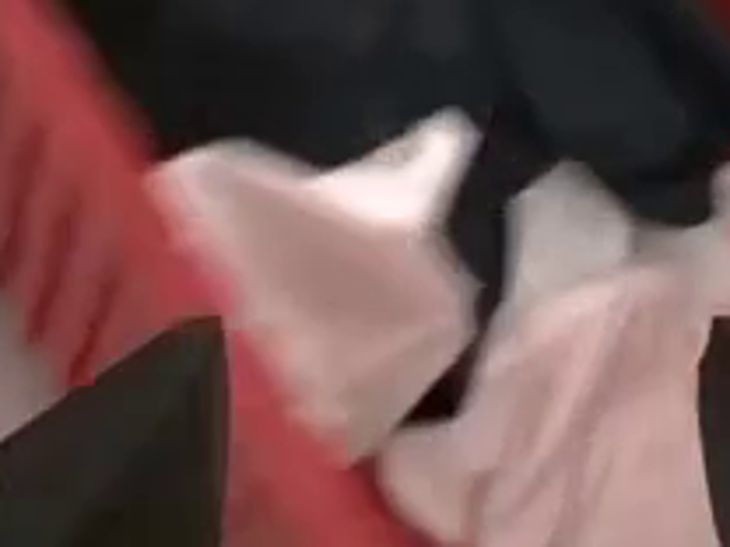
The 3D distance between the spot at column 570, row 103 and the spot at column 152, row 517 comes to 52.7 centimeters.
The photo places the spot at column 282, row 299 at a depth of 48.9 centimeters.
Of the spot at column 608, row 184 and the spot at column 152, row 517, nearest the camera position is the spot at column 152, row 517.
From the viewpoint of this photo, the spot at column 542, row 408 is 55.2 centimeters away.
